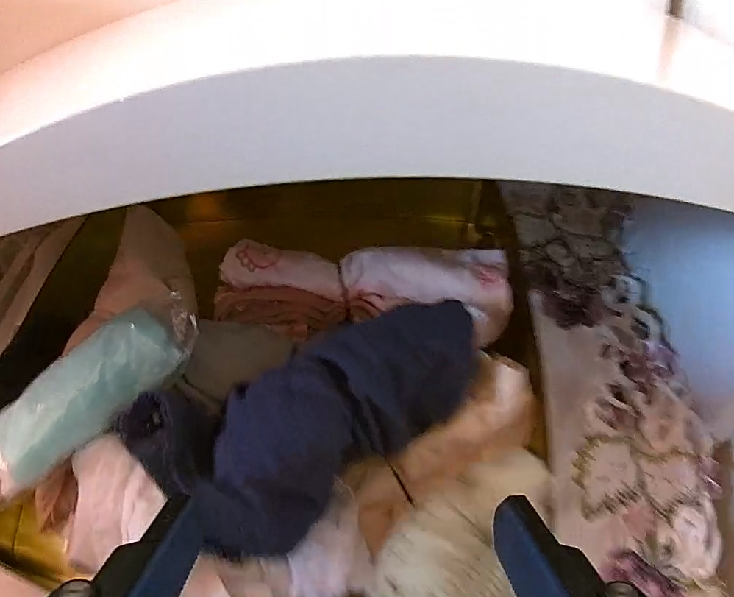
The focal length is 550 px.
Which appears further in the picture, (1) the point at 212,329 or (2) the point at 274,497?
(1) the point at 212,329

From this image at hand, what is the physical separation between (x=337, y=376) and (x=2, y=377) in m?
0.185

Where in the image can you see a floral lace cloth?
(638, 429)

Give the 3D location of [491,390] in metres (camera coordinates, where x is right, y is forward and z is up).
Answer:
(0.054, 0.220, -0.039)

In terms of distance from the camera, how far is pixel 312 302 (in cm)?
26.5

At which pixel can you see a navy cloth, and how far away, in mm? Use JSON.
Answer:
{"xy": [336, 407], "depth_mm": 184}

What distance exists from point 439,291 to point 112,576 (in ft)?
0.671

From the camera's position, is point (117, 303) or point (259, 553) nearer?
point (259, 553)

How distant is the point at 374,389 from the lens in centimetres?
19.1

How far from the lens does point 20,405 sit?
192 mm

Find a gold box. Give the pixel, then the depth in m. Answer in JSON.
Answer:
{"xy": [5, 528], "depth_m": 0.218}

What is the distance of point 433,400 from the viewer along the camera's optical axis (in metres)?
0.205

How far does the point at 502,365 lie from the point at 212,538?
0.139 meters

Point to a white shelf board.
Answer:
(351, 112)

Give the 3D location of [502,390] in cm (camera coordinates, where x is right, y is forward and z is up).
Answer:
(5.8, 22.0, -3.9)

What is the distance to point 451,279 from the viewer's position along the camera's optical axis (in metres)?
0.251

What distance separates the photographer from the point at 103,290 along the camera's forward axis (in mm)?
259

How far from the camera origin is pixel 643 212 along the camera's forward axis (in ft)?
1.098

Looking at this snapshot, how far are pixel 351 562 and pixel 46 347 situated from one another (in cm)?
20.2

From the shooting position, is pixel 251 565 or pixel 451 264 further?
pixel 451 264

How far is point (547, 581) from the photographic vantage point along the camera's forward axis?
0.218 ft

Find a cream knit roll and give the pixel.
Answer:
(446, 587)
